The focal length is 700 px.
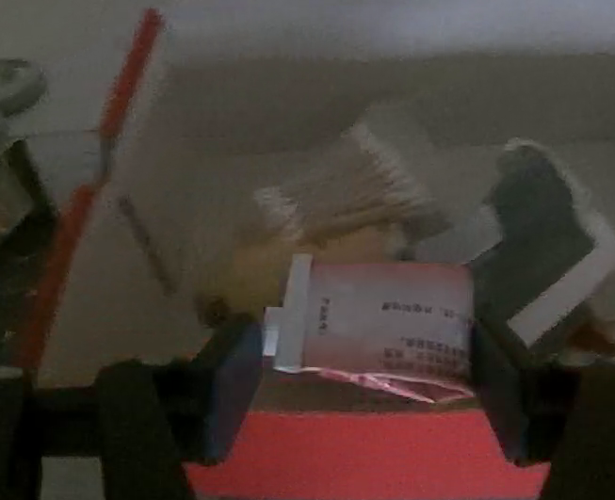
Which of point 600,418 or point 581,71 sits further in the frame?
point 581,71

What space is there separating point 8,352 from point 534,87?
1.025 ft

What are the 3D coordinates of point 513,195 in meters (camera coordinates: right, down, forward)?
(0.079, -0.020, 0.262)

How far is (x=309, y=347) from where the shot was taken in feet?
0.45

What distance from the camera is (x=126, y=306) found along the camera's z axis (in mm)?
295

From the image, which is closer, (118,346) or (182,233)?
(118,346)

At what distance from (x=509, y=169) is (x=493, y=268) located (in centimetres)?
4.3

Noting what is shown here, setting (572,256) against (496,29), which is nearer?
(572,256)

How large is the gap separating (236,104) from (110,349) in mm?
159

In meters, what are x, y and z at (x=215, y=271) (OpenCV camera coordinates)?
(-0.047, 0.011, 0.356)

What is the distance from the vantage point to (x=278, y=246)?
0.916 feet

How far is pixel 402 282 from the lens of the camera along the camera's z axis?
14.2 centimetres

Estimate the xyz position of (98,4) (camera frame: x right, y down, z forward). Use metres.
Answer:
(-0.178, -0.200, 0.542)

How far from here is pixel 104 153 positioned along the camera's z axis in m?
0.28

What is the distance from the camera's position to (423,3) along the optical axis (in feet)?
1.04

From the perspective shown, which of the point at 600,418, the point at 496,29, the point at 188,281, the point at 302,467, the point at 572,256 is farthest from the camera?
the point at 188,281

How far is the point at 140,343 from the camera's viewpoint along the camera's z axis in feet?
1.01

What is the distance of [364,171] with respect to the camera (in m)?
0.32

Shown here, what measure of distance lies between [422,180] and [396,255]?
0.08 m

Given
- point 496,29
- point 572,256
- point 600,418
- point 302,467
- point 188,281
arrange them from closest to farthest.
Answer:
point 600,418 < point 302,467 < point 572,256 < point 496,29 < point 188,281

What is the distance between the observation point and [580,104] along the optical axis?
351 mm

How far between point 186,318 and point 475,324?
0.23m

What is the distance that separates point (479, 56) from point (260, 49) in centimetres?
11.2
